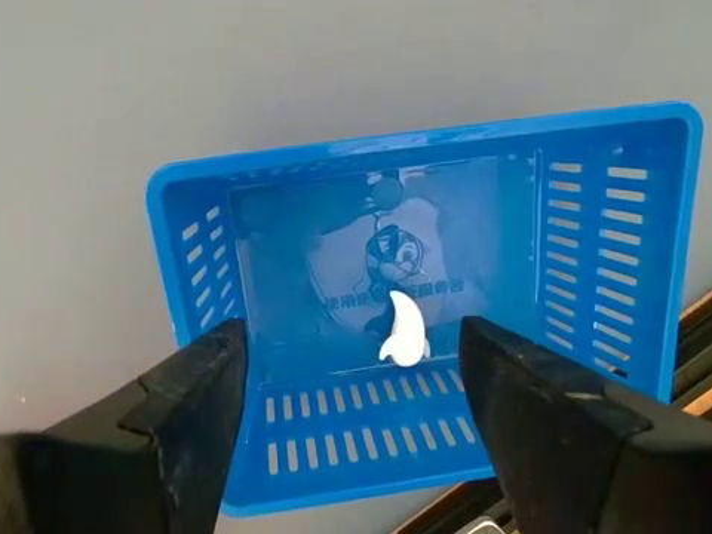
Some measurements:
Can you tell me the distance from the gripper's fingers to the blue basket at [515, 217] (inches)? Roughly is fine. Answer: 5 in.
